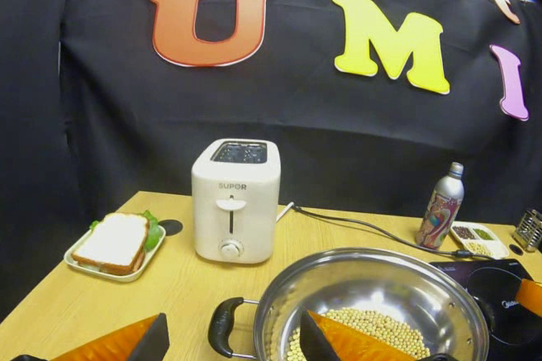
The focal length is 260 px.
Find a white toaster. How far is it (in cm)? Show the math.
Location: (238, 163)
Endpoints: (193, 201), (278, 201)
Apparent size = 278 - 193 = 85 px
Actual size ~ 11.1 cm
Distance from the camera = focal length * actual size / apparent size = 260 * 11.1 / 85 = 34.0 cm
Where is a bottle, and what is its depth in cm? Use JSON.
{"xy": [447, 194], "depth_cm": 36.5}
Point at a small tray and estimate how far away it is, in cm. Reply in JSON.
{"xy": [87, 268], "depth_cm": 33.1}
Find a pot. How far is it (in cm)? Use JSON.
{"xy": [348, 277], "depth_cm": 31.0}
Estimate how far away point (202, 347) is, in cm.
25.5
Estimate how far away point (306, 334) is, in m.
0.134
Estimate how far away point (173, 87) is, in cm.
55.9
